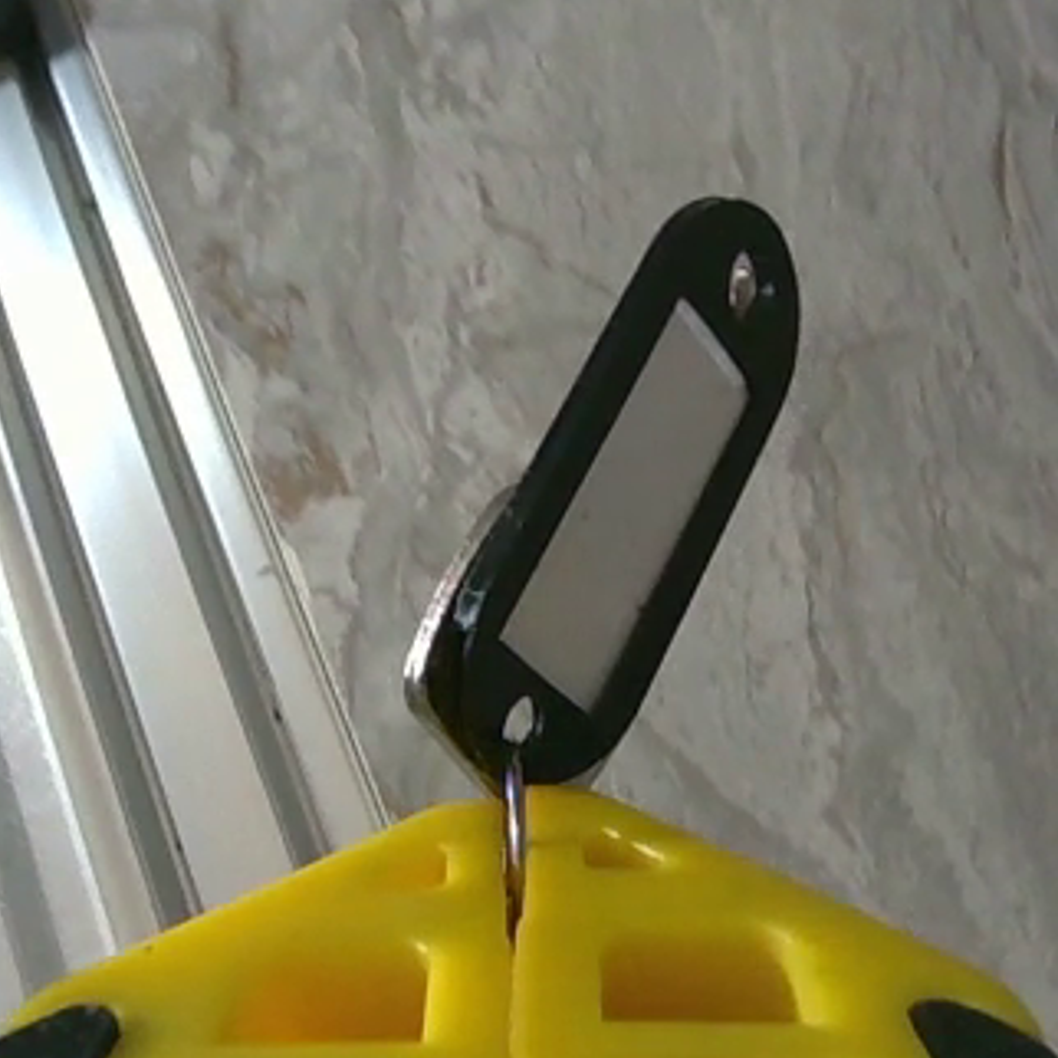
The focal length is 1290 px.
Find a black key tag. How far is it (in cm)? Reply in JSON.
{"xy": [547, 632], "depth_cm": 9.5}
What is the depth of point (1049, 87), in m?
0.290
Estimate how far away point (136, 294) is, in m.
0.304
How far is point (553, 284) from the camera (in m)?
0.291
